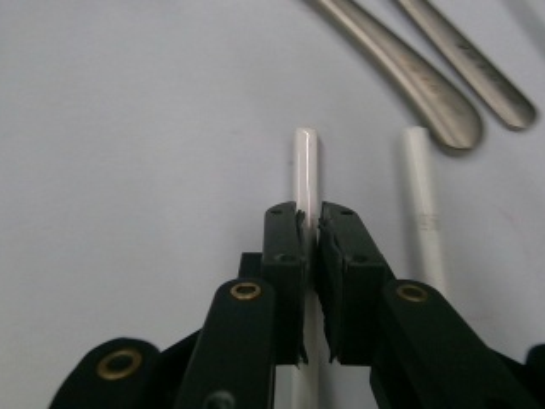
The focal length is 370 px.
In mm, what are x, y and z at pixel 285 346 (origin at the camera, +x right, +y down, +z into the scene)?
(2, 26, 68)

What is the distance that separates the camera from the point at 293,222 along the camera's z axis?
3.38 inches

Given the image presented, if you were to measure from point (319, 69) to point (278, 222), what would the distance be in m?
0.072

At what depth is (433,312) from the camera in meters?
0.060

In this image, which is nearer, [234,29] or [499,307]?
[499,307]

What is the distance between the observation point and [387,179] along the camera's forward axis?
119 millimetres

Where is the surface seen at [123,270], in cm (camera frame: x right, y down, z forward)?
(-4.4, 1.9, 10.9)

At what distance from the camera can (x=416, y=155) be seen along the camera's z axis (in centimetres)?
12.2

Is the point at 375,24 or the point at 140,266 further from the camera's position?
the point at 375,24

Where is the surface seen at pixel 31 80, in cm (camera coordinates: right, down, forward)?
(-8.5, -4.4, 13.0)

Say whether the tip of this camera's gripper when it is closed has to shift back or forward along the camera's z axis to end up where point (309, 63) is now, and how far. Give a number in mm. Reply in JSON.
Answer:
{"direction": "forward", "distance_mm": 20}

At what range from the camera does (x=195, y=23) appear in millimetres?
138

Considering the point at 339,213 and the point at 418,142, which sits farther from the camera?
the point at 418,142

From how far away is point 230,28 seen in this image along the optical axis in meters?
0.138

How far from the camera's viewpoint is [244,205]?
0.381 ft

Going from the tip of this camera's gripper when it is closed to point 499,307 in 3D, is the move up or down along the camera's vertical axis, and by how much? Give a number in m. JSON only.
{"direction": "down", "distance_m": 0.023}

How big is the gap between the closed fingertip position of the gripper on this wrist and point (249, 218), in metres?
0.016

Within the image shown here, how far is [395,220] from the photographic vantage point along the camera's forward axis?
11.5 centimetres

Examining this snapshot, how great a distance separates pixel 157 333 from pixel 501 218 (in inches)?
4.30

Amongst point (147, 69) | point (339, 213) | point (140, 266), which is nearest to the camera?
point (339, 213)

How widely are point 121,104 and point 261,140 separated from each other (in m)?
0.050

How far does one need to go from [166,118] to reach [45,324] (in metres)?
0.073

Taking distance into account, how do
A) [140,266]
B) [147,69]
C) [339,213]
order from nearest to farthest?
1. [339,213]
2. [140,266]
3. [147,69]

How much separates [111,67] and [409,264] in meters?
0.121

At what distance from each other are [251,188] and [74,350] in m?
0.069

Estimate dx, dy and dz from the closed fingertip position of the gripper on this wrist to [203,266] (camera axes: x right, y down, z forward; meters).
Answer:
(-0.029, 0.012, -0.002)

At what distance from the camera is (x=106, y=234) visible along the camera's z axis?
113 mm
